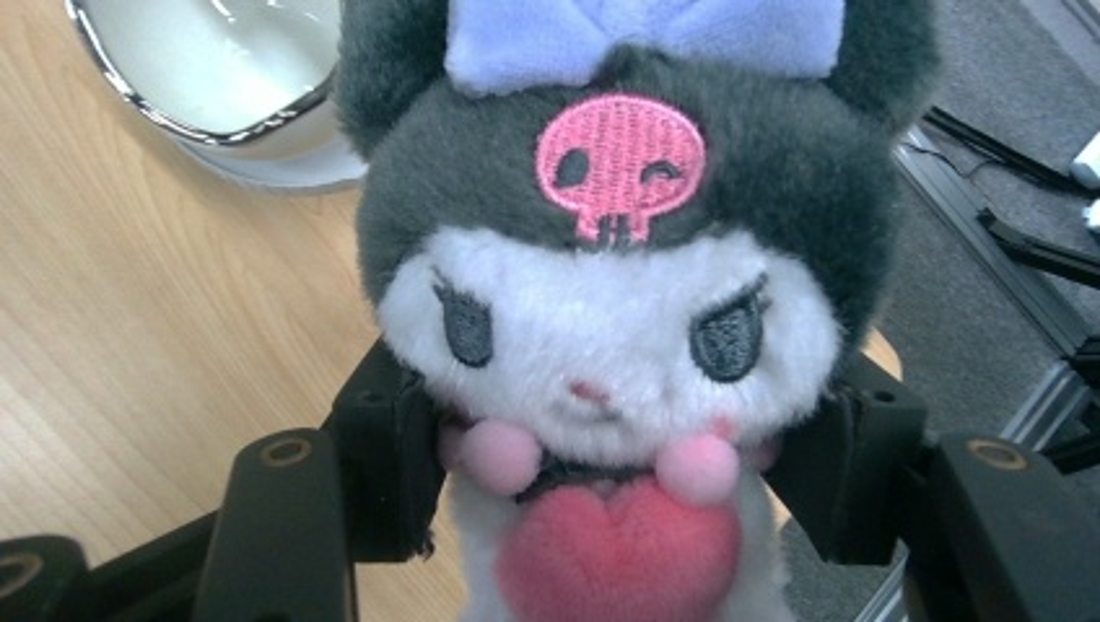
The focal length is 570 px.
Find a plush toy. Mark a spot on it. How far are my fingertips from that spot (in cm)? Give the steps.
Where the fingertips would meet: at (593, 354), depth ≈ 11.2 cm
Plush toy: at (629, 218), depth ≈ 6.6 cm
Ahead = object depth - fingertip depth = 6.6 - 11.2 = -4.6 cm
Right of the fingertips ≈ 0.1 cm
Down from the fingertips ≈ -1.9 cm
Straight-line distance = sqrt(ahead^2 + right^2 + down^2) = sqrt((-4.6)^2 + 0.1^2 + (-1.9)^2) = 5.0 cm
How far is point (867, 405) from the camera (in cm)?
7.1
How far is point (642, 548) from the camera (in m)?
0.070
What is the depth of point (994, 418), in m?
1.077
